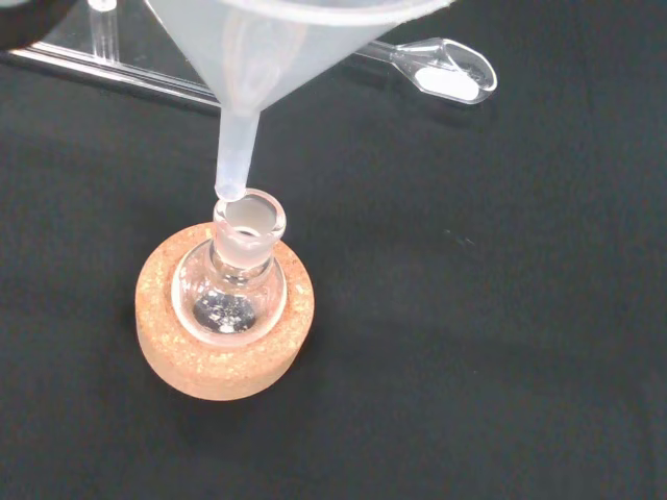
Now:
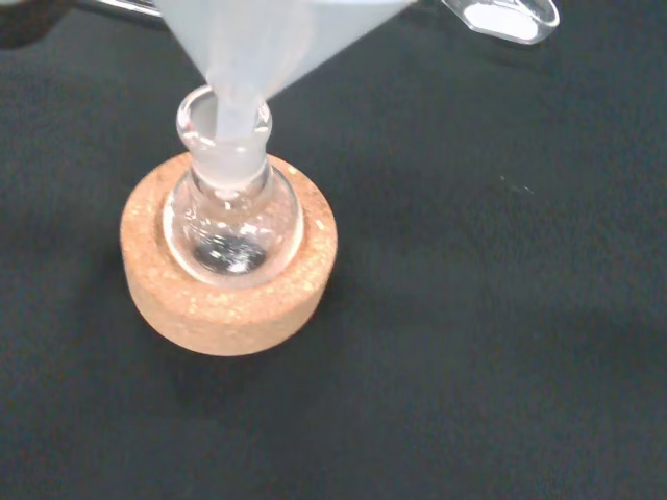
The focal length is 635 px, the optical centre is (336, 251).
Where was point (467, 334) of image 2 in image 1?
[420, 372]
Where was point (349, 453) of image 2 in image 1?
[326, 478]
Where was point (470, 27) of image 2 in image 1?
[421, 90]
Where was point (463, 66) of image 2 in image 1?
[414, 127]
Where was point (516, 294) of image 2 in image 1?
[459, 335]
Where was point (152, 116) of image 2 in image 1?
[148, 184]
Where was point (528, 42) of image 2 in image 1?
[470, 102]
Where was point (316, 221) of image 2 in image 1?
[296, 286]
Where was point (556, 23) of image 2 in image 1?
[493, 87]
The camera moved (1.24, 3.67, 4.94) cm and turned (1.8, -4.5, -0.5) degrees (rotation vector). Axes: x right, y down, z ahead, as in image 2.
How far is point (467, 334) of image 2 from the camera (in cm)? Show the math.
In image 1: (420, 372)
Lens distortion: small
Corrected for the turn = (420, 372) rotated by (-1.8, 4.5, 0.5) degrees = (471, 396)
Parallax in y = 396 − 334 = 62 px
Pixels from centre = 396 − 251 = 145 px
Depth = (focal length × move down − pixels from centre × move ahead) / parallax = (635 × 3.67 − 145 × 4.94) / 62 = (2330.45 − 716.3) / 62 = 1614.15 / 62 = 26.0 cm
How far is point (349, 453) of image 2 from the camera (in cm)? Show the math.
In image 1: (326, 478)
Lens distortion: small
Corrected for the turn = (326, 478) rotated by (-1.8, 4.5, 0.5) degrees = (374, 501)
Parallax in y = 501 − 453 = 48 px
Pixels from centre = 501 − 251 = 250 px
Depth = (focal length × move down − pixels from centre × move ahead) / parallax = (635 × 3.67 − 250 × 4.94) / 48 = (2330.45 − 1235) / 48 = 1095.45 / 48 = 22.8 cm
